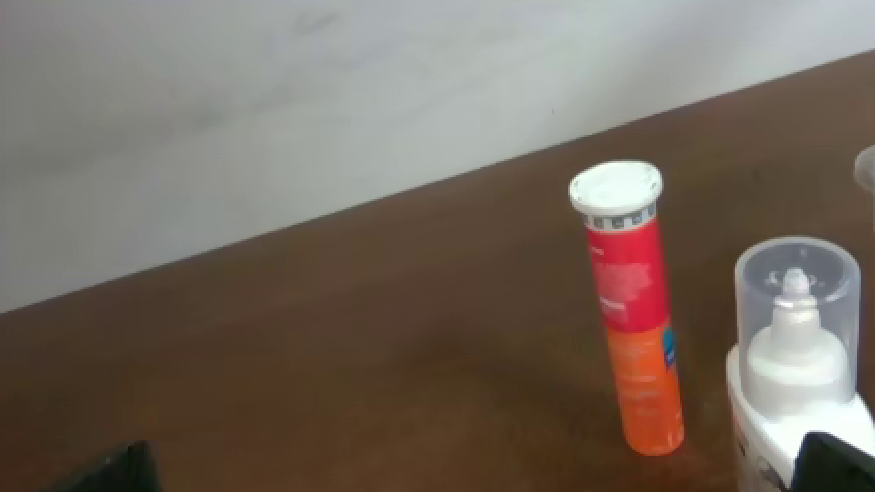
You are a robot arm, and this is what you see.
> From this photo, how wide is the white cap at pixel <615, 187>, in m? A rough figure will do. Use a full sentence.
The white cap at pixel <615, 187> is approximately 0.03 meters in width.
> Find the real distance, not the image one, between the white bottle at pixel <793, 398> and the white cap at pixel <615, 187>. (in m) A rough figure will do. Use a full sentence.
Taking depth into account, the white bottle at pixel <793, 398> and the white cap at pixel <615, 187> are 0.10 meters apart.
